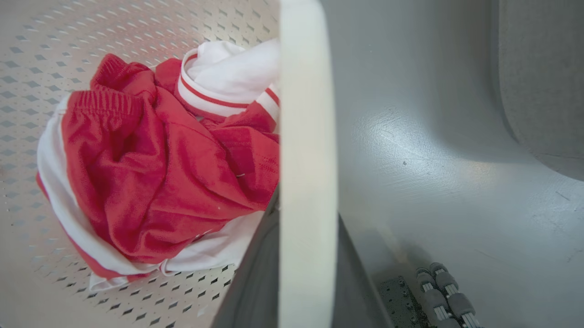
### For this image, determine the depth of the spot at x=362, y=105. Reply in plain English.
0.297 meters from the camera.

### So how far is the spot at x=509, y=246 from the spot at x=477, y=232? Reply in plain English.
That's roughly 0.039 meters.

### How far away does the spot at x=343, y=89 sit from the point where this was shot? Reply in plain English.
It's 0.304 meters away.

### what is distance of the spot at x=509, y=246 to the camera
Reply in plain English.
Approximately 0.256 meters.

